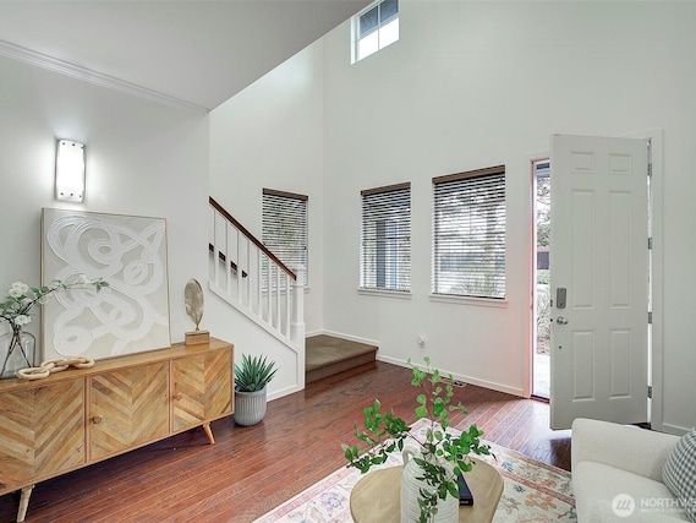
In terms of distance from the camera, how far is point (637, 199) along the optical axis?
2.83m

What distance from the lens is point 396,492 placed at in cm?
145

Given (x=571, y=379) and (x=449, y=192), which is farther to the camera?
(x=449, y=192)

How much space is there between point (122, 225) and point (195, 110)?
1.16 metres

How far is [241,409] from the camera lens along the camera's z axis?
2.79 meters

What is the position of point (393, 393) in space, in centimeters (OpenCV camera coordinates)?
(46, 136, 359)

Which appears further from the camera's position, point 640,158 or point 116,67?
point 640,158

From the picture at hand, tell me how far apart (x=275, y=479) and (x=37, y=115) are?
2758 mm

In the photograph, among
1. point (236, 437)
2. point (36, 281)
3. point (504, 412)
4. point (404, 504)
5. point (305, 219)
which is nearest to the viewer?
point (404, 504)

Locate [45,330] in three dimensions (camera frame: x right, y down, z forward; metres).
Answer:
(-1.88, 0.43, 2.07)

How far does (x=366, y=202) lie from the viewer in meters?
4.88

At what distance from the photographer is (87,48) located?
2.02 m

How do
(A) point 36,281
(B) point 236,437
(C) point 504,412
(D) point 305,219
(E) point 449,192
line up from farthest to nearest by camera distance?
(D) point 305,219, (E) point 449,192, (C) point 504,412, (B) point 236,437, (A) point 36,281

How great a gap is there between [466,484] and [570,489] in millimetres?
1142

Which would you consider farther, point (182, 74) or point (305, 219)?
point (305, 219)

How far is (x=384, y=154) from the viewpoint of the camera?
4.61 m

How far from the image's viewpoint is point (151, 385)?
2231mm

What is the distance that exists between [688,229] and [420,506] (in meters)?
3.01

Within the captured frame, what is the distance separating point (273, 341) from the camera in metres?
3.42

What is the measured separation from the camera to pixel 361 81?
4877 millimetres

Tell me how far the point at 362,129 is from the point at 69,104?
3439 millimetres

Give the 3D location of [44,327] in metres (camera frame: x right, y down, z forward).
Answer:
(-1.89, 0.41, 2.07)

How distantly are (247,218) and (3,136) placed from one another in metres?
2.54
